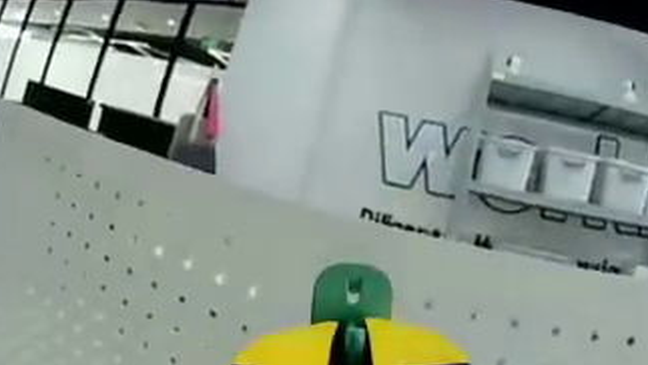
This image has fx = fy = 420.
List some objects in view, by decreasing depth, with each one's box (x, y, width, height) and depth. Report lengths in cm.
black computer monitor: [96, 104, 79, 54]; 324.0 cm
black computer monitor: [22, 80, 72, 48]; 242.3 cm
white storage bin: [477, 136, 59, 55]; 201.8 cm
white storage bin: [540, 148, 58, 55]; 192.3 cm

